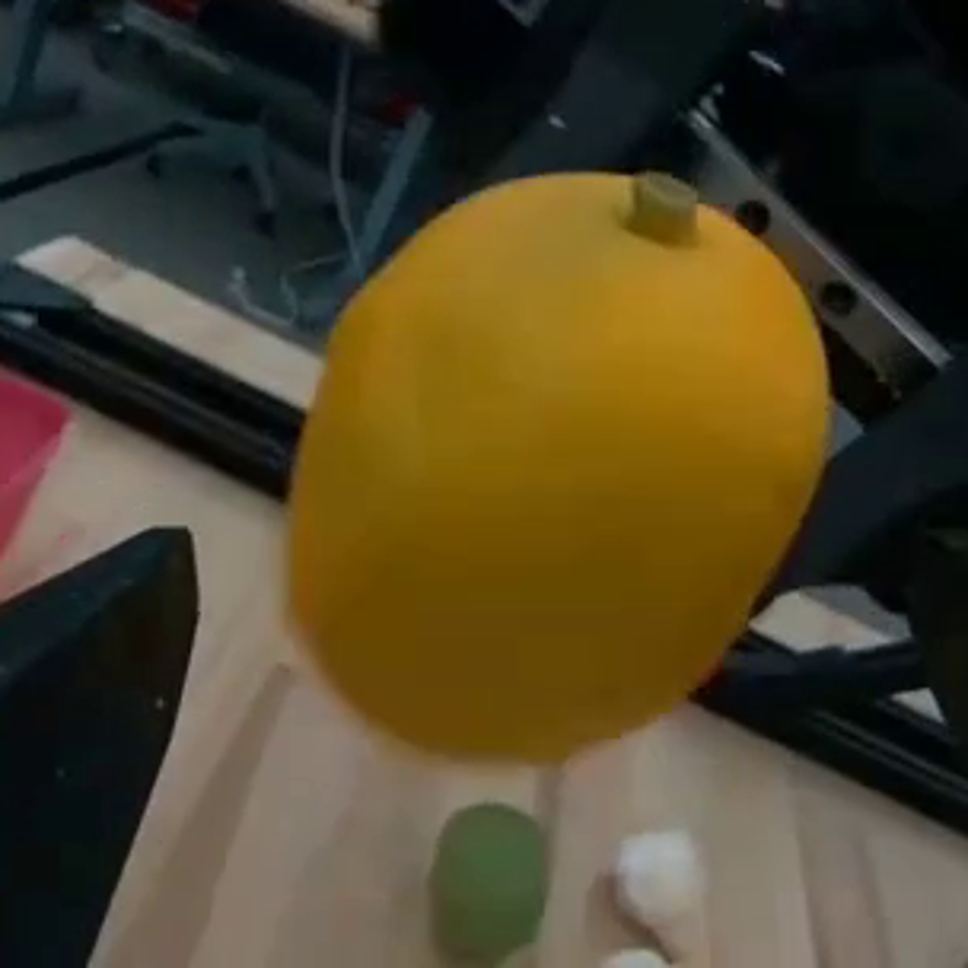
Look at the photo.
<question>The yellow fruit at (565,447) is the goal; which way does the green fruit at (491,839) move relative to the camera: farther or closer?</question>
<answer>closer</answer>
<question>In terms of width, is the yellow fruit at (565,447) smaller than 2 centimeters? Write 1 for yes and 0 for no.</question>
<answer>0</answer>
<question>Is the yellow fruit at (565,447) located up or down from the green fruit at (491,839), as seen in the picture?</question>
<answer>up</answer>
